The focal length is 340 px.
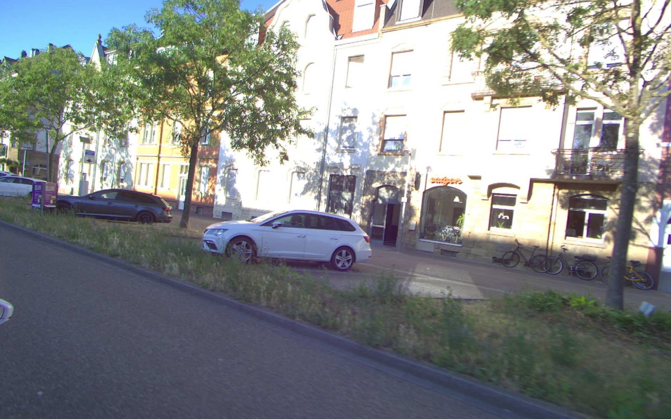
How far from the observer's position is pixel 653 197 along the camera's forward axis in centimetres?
1266

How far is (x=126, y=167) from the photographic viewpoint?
3170cm

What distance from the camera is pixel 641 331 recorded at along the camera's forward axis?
5.21m

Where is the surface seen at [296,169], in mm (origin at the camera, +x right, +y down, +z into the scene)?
(-2452, -2941, 21144)

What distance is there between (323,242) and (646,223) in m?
12.4

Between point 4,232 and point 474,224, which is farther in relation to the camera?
point 474,224

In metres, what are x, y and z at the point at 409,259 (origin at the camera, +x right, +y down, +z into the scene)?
(2.91, 1.57, 13.85)

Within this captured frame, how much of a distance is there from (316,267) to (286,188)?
1305 centimetres

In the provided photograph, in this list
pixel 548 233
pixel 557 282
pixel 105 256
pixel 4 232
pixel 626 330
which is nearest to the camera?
pixel 626 330

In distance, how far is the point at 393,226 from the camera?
22193 mm

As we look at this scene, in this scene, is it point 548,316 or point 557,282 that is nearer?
point 548,316

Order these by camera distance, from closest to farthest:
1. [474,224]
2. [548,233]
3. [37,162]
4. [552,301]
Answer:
[552,301] < [548,233] < [474,224] < [37,162]

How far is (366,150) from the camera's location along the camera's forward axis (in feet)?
61.9

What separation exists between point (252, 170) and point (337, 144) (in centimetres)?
658

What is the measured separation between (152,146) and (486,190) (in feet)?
88.4

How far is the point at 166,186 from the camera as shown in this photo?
28762 mm

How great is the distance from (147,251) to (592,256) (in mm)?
15191

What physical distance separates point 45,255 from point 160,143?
24.6 meters

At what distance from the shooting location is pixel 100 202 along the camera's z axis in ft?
45.0

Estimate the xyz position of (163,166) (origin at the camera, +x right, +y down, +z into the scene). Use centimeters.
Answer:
(-1454, -423, 2895)

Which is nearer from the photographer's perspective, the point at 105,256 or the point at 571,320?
the point at 571,320

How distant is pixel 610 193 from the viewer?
13.3 meters

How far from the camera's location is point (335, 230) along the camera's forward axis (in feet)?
29.8
